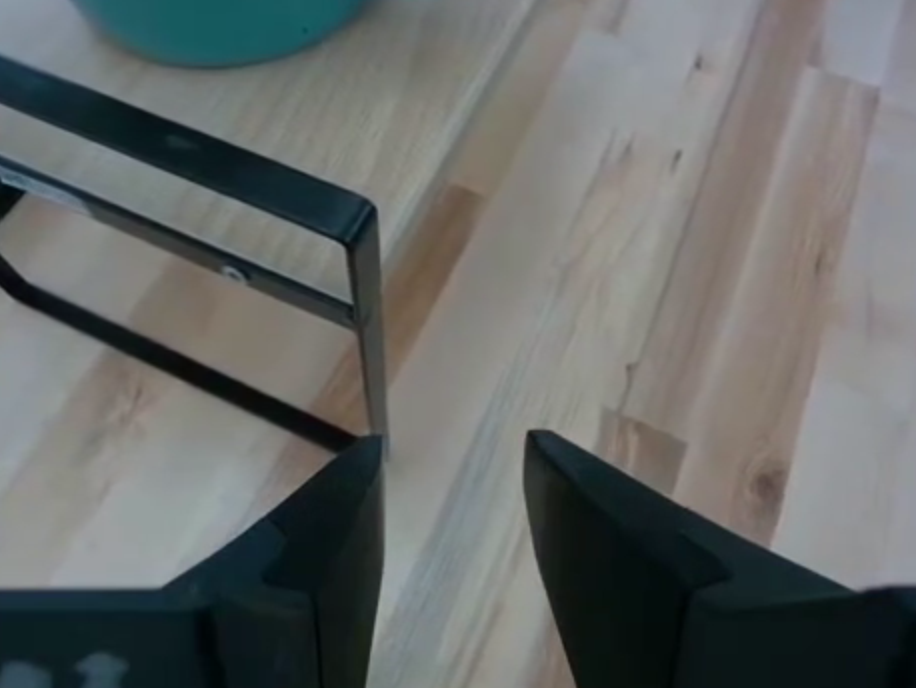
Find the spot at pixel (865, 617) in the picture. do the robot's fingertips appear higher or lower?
higher
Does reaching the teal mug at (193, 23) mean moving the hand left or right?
left
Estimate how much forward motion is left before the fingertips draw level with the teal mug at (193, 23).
9.0 cm
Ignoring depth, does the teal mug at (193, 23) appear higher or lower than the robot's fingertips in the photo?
higher
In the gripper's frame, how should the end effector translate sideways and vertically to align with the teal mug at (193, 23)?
6.2 cm left and 7.8 cm up
